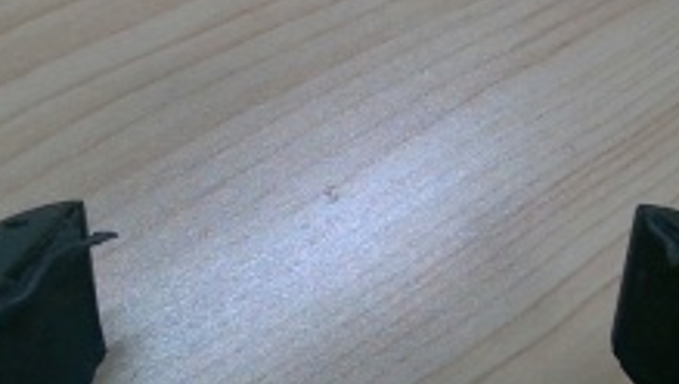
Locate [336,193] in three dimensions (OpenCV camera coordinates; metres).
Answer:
(-0.001, 0.000, 0.132)

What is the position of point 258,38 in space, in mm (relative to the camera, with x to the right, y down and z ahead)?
(-18, -33, 148)

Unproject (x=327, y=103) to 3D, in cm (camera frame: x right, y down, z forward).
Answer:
(-0.3, -1.8, 14.3)

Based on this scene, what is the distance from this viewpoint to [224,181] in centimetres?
12.8

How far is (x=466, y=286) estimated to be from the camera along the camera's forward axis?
127mm

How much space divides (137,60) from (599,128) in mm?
102

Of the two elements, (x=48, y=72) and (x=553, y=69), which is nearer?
(x=48, y=72)

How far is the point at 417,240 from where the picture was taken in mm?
130

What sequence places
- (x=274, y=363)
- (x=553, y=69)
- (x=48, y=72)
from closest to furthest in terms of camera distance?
(x=274, y=363) → (x=48, y=72) → (x=553, y=69)

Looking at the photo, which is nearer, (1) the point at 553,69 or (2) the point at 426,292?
(2) the point at 426,292

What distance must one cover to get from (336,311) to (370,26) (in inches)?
2.77

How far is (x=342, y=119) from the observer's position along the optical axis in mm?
141

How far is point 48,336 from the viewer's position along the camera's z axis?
0.08 meters

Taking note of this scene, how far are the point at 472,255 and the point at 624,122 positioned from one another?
5.6 centimetres

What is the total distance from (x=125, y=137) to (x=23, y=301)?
0.192ft

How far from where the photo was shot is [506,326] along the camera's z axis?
0.12 metres

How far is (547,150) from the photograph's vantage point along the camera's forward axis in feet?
0.49

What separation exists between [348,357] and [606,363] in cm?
4.9

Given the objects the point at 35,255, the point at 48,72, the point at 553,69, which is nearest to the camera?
the point at 35,255

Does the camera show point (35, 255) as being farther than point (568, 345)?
No

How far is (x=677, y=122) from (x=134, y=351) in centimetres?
13.2

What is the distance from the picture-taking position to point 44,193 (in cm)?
11.9

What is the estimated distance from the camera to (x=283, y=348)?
0.371 ft
